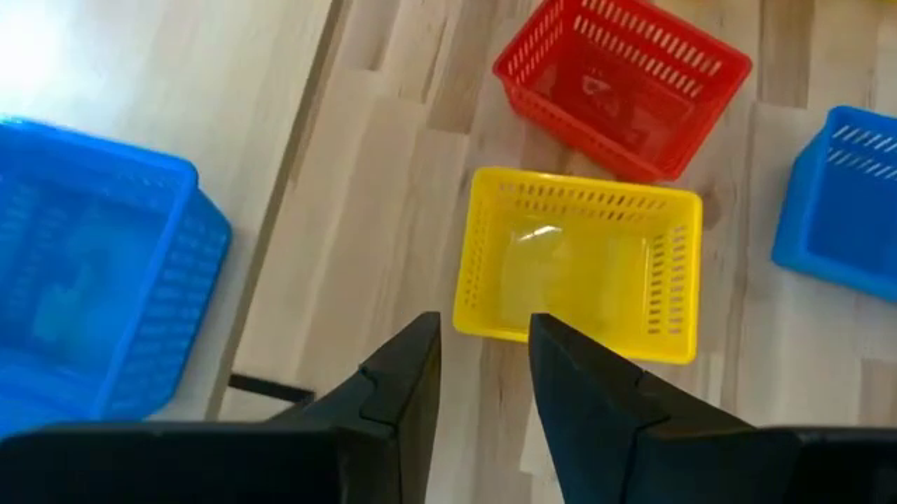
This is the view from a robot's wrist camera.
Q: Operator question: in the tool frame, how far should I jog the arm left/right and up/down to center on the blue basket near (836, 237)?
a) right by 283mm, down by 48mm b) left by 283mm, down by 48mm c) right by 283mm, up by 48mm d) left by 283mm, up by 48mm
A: a)
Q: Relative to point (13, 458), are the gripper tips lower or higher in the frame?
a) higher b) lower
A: a)
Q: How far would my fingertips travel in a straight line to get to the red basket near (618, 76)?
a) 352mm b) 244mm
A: a)
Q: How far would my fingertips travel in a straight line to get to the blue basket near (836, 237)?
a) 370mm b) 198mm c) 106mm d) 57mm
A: a)
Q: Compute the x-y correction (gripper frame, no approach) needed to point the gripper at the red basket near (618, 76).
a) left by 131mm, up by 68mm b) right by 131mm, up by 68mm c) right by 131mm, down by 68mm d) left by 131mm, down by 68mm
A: b)
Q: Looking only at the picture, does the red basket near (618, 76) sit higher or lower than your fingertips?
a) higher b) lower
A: a)
